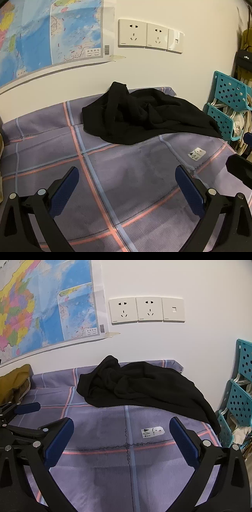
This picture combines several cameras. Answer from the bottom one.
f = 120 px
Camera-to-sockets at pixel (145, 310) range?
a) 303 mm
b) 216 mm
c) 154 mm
a
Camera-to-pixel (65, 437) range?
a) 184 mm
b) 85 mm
b
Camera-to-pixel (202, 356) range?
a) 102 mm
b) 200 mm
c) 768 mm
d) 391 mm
d
